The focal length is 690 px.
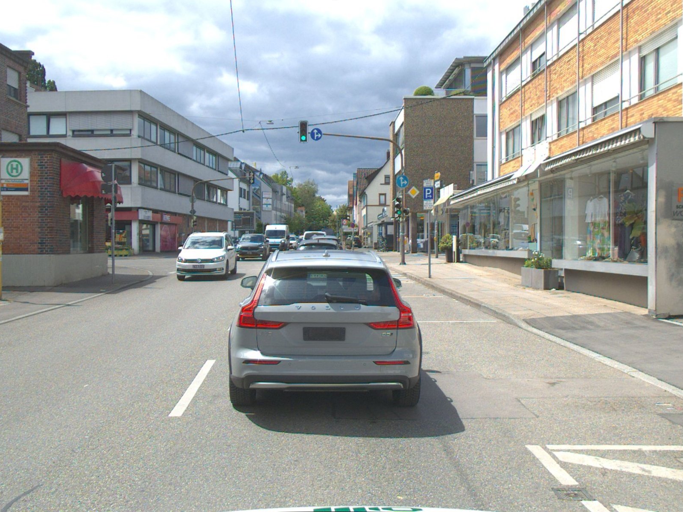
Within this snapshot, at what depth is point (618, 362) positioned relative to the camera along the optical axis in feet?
29.5

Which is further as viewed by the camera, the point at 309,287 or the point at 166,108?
the point at 166,108

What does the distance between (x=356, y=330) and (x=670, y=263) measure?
28.6 ft

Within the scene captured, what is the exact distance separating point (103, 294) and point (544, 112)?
58.9ft

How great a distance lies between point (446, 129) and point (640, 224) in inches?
1447

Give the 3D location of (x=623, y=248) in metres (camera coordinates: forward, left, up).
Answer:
(15.35, -6.23, 0.17)

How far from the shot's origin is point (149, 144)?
5541 cm

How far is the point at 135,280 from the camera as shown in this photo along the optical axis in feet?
79.7

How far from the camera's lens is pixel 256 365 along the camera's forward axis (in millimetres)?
5828

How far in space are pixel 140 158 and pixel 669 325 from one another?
48.0 m

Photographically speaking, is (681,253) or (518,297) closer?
(681,253)

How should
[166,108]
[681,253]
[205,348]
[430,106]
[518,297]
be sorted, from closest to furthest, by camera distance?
[205,348]
[681,253]
[518,297]
[430,106]
[166,108]

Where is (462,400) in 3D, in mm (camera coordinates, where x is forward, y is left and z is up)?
(7030, -1235, -1402)

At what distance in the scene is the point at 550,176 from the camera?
19045mm

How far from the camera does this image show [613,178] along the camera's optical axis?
19.5m

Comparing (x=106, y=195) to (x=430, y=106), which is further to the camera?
(x=430, y=106)

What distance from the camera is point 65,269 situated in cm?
2170

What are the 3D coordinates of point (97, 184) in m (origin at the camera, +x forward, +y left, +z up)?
(22.23, 7.93, 2.19)

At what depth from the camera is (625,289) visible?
14.6 m

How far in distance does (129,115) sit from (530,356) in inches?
1968

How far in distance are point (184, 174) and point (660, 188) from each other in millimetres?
57099

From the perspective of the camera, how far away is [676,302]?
12459 mm

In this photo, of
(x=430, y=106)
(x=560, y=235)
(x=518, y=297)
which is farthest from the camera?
(x=430, y=106)
